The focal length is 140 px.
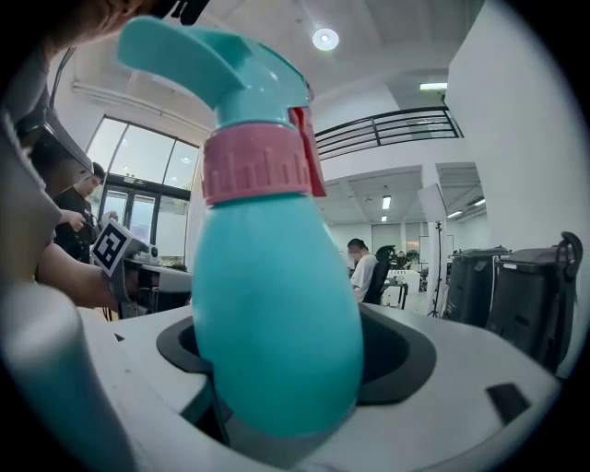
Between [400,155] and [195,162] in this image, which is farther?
[195,162]

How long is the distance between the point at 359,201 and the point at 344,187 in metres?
1.18

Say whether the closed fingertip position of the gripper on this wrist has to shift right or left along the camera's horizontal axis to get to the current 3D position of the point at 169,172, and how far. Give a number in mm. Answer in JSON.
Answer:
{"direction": "left", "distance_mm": 3575}

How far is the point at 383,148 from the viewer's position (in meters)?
1.85

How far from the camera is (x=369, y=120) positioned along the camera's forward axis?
2.06 metres

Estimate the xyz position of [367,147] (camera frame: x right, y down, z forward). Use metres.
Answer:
(1.385, -1.593, 2.095)

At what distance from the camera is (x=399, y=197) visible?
10.663 feet

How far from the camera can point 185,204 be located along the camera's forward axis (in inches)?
143.07

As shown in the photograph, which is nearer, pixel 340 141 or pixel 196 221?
pixel 340 141

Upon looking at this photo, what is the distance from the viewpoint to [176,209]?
3411mm

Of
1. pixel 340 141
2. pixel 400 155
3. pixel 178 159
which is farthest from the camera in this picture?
pixel 178 159

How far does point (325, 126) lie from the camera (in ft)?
8.78

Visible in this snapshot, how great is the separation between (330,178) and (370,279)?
1.85 metres

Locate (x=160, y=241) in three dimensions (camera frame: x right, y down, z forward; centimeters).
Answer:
(-360.5, 14.6, 303.8)

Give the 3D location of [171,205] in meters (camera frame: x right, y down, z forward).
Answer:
(-3.470, -0.891, 3.260)

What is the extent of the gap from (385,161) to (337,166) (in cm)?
82.4

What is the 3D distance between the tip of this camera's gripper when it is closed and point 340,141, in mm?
3220

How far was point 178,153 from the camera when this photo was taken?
3.26 metres

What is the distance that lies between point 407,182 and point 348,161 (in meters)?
1.62

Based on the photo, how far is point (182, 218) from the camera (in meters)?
3.56

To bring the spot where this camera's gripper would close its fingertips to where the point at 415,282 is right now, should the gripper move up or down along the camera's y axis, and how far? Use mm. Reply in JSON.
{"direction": "down", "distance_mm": 1292}

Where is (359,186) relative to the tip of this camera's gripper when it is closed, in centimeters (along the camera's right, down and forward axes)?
(163.1, -122.5, 292.1)

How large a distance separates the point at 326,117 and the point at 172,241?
5.24 m

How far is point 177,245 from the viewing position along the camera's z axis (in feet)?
11.25

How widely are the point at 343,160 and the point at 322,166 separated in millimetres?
415

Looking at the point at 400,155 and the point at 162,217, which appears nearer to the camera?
the point at 400,155

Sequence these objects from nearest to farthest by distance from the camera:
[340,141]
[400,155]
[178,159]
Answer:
1. [400,155]
2. [340,141]
3. [178,159]
